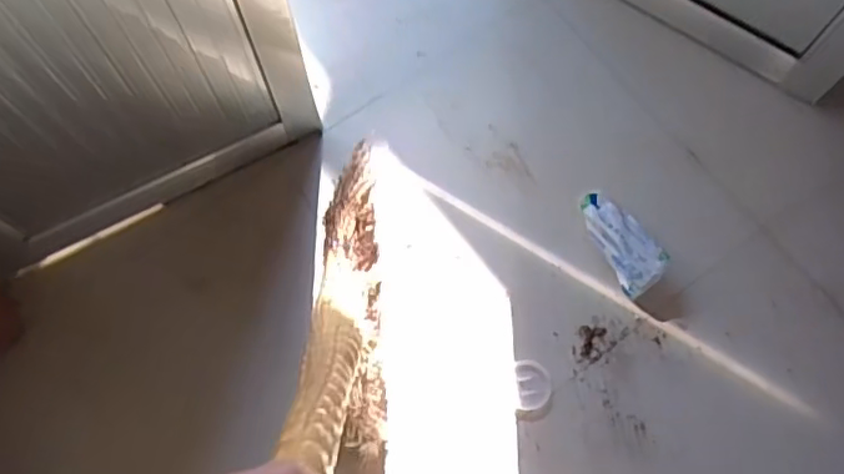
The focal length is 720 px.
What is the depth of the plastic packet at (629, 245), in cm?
122.9
